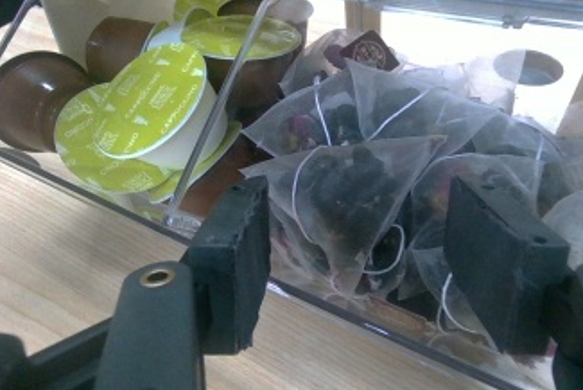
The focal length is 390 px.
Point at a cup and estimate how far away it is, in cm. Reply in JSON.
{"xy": [40, 79], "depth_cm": 18.1}
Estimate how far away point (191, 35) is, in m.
0.17
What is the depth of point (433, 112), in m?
0.14
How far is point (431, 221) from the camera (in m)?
0.13
